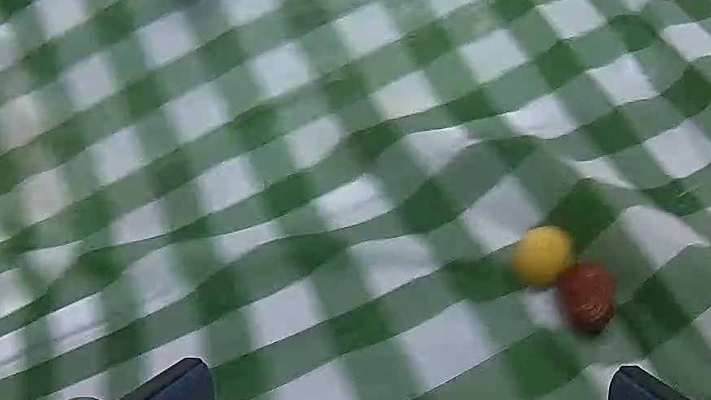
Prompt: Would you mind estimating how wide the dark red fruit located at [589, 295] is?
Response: 2.5 cm

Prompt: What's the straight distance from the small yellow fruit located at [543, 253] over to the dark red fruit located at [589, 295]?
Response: 2.9 cm

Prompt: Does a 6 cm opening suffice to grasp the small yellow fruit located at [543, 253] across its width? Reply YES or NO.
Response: YES

